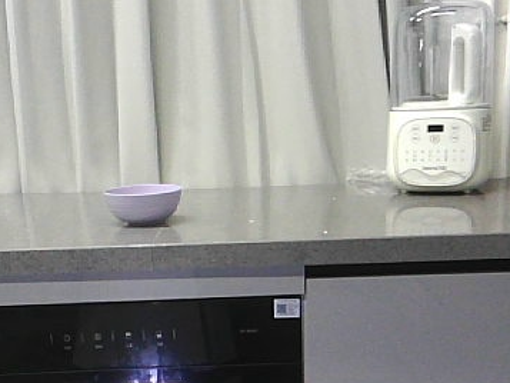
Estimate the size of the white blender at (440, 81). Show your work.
Real size ≈ 37.1 cm
Edges: (438, 191), (442, 2)
Apparent size = √((442 - 438)² + (191 - 2)²) = 189 px
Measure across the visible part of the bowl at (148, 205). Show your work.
Real size ≈ 11.4 cm
Edges: (107, 205), (177, 205)
Apparent size = 177 - 107 = 70 px
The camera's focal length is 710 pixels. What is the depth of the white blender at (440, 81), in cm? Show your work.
Depth = focal length × real size / apparent size = 710 × 37.1 / 189 = 139.4 cm
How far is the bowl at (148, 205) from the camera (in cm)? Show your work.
Depth = focal length × real size / apparent size = 710 × 11.4 / 70 = 115.6 cm
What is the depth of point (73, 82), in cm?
159.4
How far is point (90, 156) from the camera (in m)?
1.644
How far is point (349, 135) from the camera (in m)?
1.659
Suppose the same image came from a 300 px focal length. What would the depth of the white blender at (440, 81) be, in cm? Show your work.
Depth = focal length × real size / apparent size = 300 × 37.1 / 189 = 58.9 cm
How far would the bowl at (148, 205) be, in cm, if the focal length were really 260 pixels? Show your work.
Depth = focal length × real size / apparent size = 260 × 11.4 / 70 = 42.3 cm
